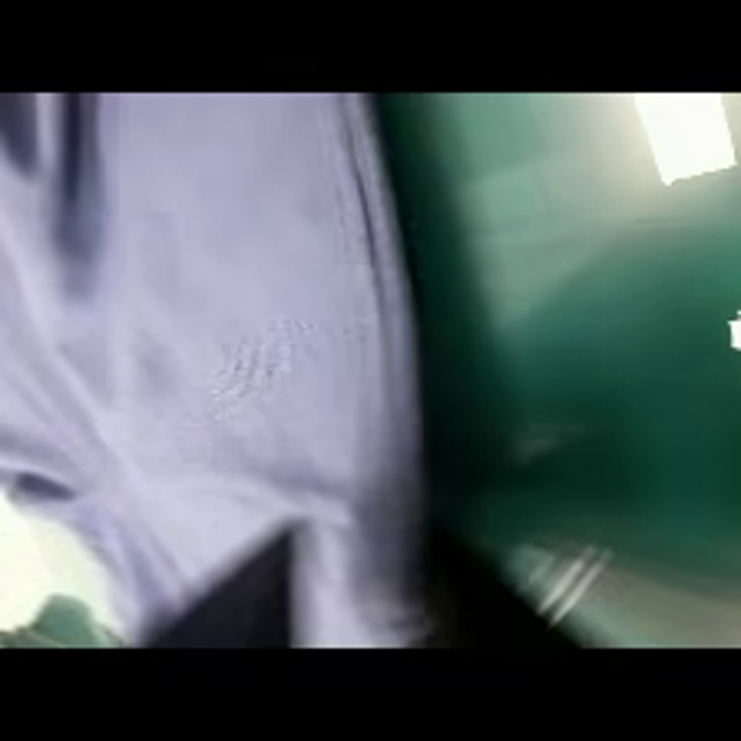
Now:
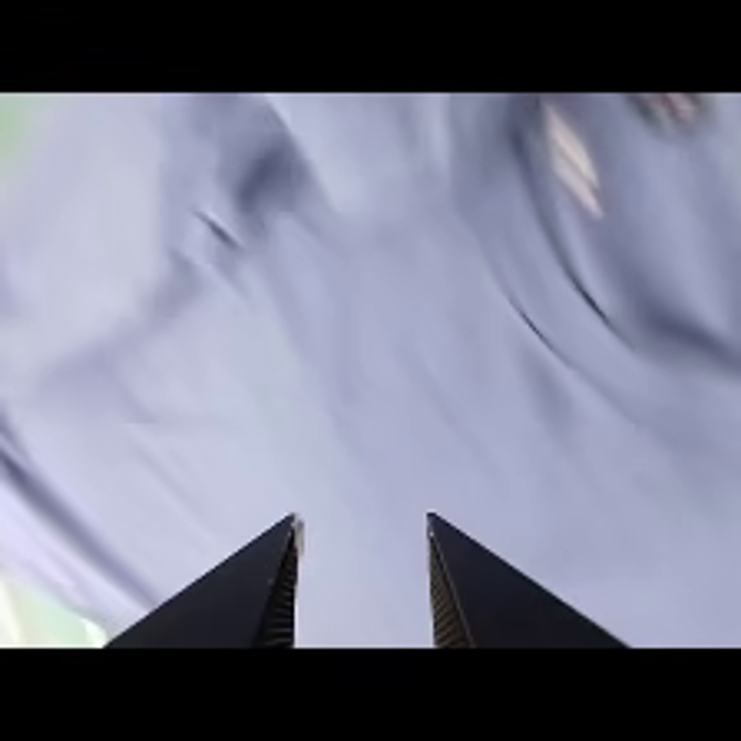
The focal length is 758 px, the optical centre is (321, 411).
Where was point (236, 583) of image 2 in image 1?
on the gripper
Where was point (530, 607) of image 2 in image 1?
on the gripper
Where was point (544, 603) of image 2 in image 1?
on the gripper
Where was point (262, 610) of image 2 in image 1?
on the gripper
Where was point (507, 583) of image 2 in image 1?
on the gripper
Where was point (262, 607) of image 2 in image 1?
on the gripper
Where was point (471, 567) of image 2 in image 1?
on the gripper
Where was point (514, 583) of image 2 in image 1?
on the gripper
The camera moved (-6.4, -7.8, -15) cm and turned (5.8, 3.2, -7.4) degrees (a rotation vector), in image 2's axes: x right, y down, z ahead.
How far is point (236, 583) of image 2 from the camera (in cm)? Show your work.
Same point in image 1: it moves with the camera, so can't triangulate
Depth ≈ 15.2 cm
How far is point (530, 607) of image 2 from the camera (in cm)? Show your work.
Same point in image 1: it moves with the camera, so can't triangulate
Depth ≈ 13.9 cm
